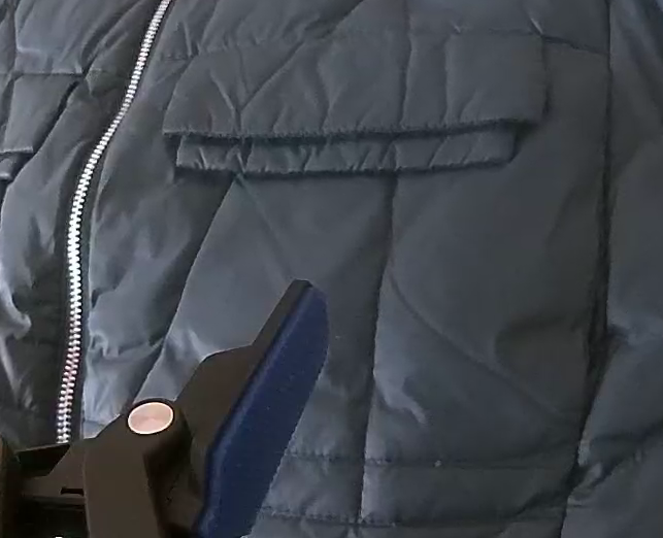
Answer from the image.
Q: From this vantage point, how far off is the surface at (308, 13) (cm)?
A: about 22.8 cm
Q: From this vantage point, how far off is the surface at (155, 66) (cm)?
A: about 24.2 cm
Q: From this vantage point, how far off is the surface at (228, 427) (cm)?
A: about 8.5 cm
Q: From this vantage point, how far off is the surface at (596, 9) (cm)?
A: about 20.0 cm
